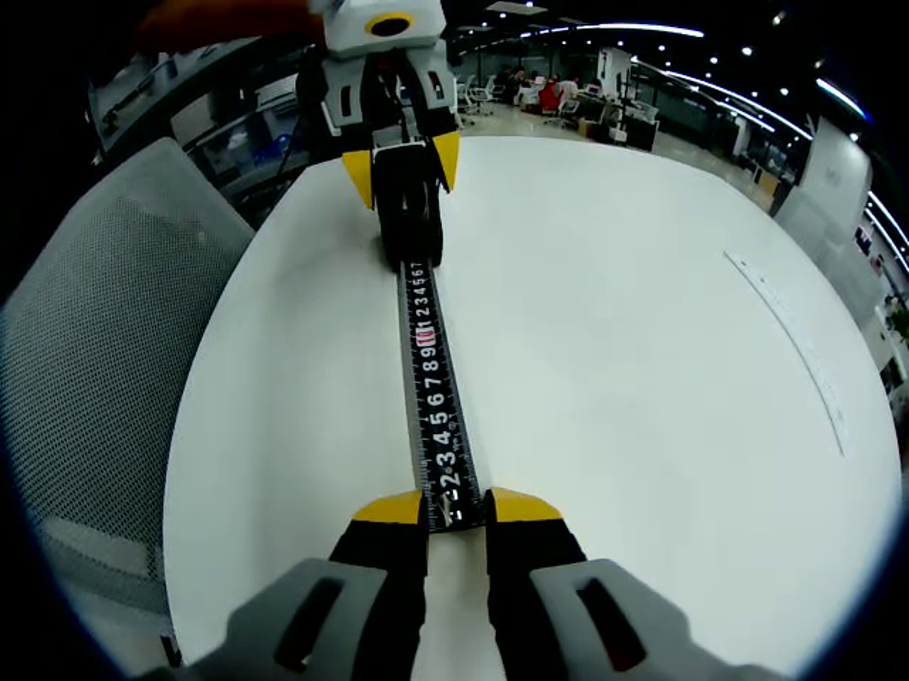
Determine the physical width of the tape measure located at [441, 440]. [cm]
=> 2.4 cm
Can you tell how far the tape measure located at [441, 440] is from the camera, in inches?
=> 5.1 in
